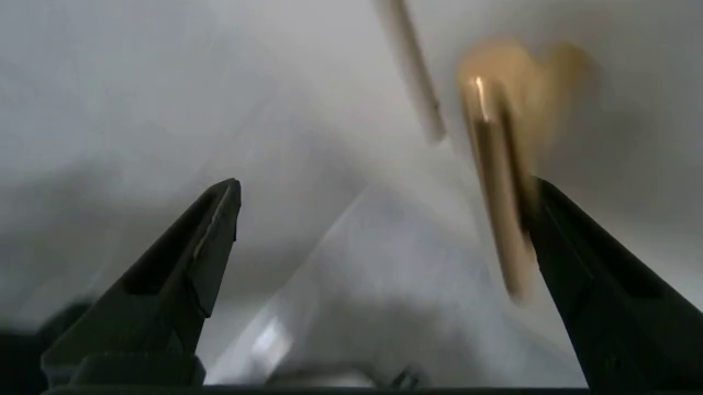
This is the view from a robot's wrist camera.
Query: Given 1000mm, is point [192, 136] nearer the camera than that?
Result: Yes
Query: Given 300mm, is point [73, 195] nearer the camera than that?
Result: No
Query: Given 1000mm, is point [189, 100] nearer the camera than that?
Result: Yes
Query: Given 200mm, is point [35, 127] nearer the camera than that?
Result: No
